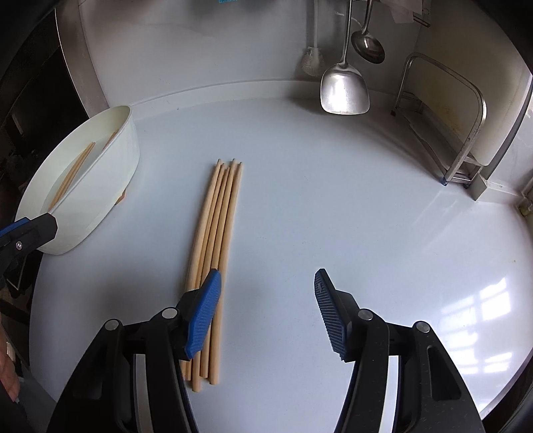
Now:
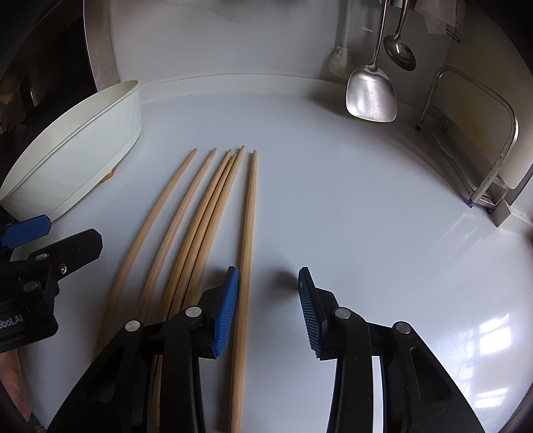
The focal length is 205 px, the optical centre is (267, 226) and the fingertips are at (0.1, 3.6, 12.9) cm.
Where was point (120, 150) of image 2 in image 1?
[126, 175]
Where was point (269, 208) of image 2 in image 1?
[261, 212]
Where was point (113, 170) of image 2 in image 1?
[124, 192]
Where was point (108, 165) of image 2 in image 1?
[119, 191]
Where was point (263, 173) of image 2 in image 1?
[249, 180]
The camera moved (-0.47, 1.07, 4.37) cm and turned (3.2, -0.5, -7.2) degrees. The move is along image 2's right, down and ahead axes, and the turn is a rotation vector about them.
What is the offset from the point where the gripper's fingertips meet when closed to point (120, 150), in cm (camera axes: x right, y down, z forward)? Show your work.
Match in image 1: (126, 175)
Lens distortion: too large to triangulate
Estimated depth ≈ 18.2 cm
Right of the camera ≈ -17.3 cm
Down from the camera ≈ -8.9 cm
From the fingertips = (right, down, depth) − fingertips = (-17.3, -8.9, 18.2) − (0.1, 3.6, 12.9) = (-17.4, -12.5, 5.3) cm
Would closing now pinch that exact spot? no
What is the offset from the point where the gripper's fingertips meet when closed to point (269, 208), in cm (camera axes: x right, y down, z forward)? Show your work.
Match in image 1: (261, 212)
Lens distortion: small
With the camera's turn undone = (261, 212) rotated by (-3.2, 0.5, 7.2) degrees = (264, 223)
Disparity in y = 223 − 208 = 15 px
Pixels from centre = 223 − 226 = -3 px
Depth = (focal length × move down − pixels from centre × move ahead) / disparity = (205 × 1.07 − (-3) × 4.37) / 15 = (219.35 − (-13.11)) / 15 = 232.46 / 15 = 15.5 cm
Right of the camera = (x − centre x) × depth / focal length = (269 − 267) × 15.5 / 205 = 0.2 cm
Down from the camera = (y − centre y) × depth / focal length = (208 − 226) × 15.5 / 205 = -1.4 cm
From the fingertips = (right, down, depth) − fingertips = (0.2, -1.4, 15.5) − (0.1, 3.6, 12.9) = (0.1, -5.0, 2.6) cm
Would closing now pinch that exact spot? no
